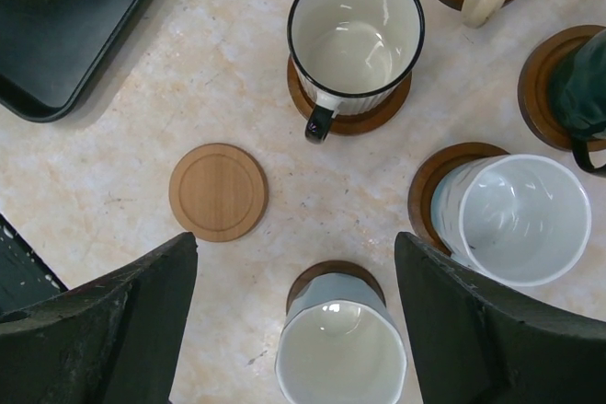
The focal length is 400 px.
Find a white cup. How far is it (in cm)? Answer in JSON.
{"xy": [510, 205], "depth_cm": 35.2}
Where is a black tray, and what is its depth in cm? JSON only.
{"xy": [23, 22], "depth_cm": 37.1}
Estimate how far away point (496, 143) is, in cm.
35.6
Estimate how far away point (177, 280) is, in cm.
12.3
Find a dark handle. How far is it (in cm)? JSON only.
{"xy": [321, 119], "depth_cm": 26.7}
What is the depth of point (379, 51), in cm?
34.4
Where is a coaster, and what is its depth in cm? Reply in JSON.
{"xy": [218, 188], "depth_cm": 36.2}
